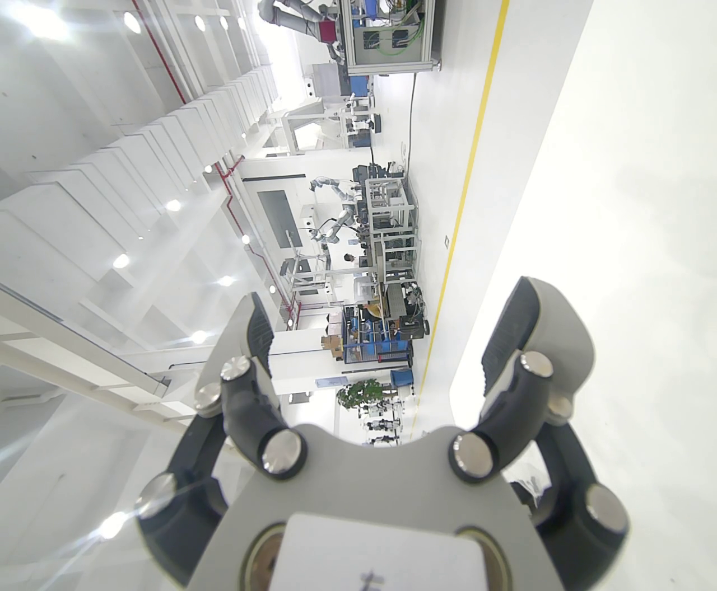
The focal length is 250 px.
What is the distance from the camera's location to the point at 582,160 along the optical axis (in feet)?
0.820

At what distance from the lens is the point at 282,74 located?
27.018ft

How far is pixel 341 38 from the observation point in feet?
7.980

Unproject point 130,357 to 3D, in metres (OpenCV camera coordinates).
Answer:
(-5.768, 1.882, 5.760)

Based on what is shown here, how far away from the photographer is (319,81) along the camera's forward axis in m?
8.309

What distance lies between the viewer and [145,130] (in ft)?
14.251

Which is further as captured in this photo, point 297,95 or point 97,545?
point 297,95

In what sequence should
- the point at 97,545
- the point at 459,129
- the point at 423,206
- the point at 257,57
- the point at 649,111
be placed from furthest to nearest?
1. the point at 257,57
2. the point at 97,545
3. the point at 423,206
4. the point at 459,129
5. the point at 649,111

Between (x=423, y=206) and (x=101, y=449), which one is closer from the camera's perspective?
(x=423, y=206)

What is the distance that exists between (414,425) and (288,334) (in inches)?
164.35

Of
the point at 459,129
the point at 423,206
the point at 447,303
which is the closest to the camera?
the point at 459,129

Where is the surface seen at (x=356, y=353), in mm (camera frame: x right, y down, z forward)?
(-576, 1892, 6085)

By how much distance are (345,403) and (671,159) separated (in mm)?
6799

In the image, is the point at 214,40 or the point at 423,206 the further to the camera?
the point at 214,40

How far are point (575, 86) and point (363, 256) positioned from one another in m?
5.169

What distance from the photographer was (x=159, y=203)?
453.0 centimetres

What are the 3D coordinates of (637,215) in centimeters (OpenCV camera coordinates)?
(21.0, -5.0, 20.4)

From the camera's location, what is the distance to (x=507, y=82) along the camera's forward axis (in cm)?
145.4

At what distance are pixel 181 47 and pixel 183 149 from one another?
2.708 m

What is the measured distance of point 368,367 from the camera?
6.189 metres

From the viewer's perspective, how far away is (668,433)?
195 millimetres

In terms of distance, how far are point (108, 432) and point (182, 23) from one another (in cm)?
972.4

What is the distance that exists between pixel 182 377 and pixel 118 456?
210.9 centimetres
